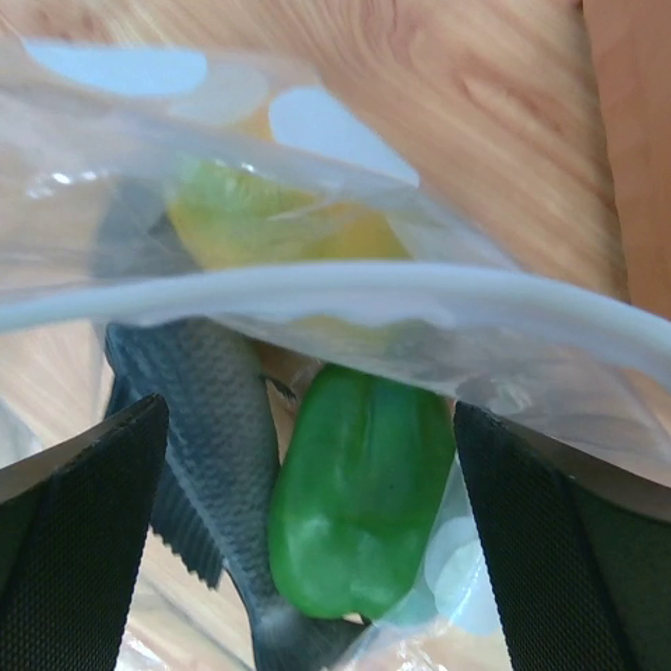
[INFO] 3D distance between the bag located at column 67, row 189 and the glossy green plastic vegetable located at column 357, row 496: 176 mm
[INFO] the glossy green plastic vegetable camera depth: 168 mm
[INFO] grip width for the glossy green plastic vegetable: 51 mm
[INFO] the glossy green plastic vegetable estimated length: 79 mm
